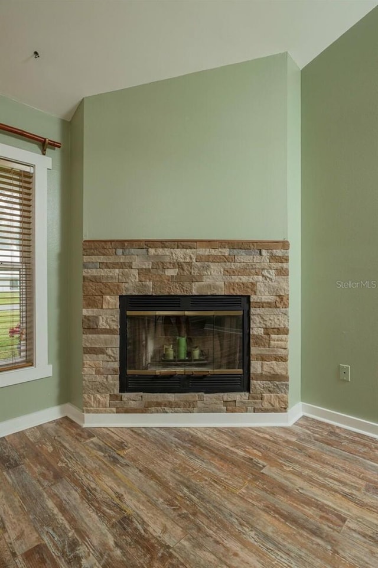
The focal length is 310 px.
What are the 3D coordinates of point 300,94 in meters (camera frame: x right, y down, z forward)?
(0.91, -1.54, 2.51)

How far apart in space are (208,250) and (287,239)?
0.59 m

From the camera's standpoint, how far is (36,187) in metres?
2.40

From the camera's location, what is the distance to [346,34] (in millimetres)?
2232

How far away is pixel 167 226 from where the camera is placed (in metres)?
2.33

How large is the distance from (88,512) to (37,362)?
127cm

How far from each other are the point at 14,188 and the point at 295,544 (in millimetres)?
2718

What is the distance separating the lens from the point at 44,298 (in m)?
2.44

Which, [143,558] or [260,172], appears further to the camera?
[260,172]

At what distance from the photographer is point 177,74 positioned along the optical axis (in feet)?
7.57

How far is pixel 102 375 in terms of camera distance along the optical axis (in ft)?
7.61

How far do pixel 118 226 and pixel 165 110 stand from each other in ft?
3.09

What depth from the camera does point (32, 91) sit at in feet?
7.32

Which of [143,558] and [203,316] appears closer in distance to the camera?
[143,558]

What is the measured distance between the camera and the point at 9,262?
231 cm

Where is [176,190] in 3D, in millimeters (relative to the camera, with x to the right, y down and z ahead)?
(-96, -707, 2326)

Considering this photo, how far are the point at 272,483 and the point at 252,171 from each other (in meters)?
2.02

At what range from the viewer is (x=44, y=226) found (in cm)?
244

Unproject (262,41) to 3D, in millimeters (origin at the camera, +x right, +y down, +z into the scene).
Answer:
(510, -1678, 2141)

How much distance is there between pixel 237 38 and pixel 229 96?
35cm
